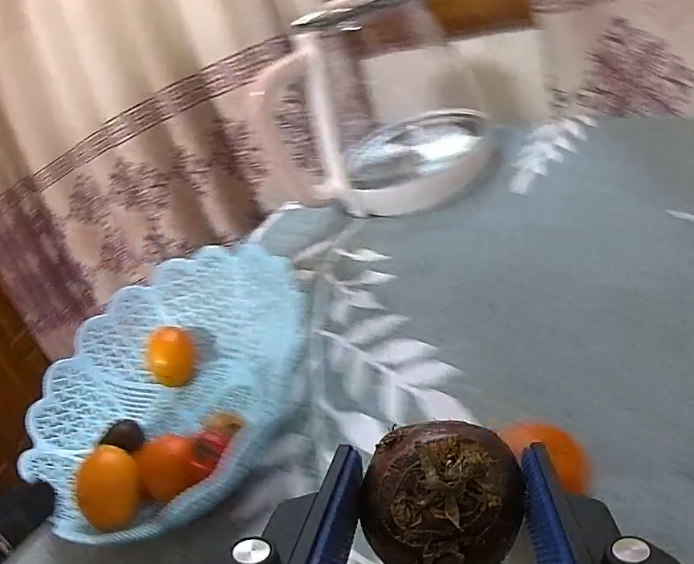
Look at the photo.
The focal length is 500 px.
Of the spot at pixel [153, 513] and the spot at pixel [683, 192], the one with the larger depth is the spot at pixel [683, 192].
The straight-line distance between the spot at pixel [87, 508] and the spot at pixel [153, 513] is 3.8 cm.
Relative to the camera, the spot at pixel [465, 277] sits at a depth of 30.6 cm.
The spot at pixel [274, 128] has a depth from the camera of 38.0 cm.
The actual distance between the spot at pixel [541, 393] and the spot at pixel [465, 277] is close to 10.9 cm.
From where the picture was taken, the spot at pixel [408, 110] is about 42.4 cm away.
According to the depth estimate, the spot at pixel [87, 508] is 21.3 cm from the camera.
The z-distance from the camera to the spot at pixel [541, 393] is 21.3 cm.
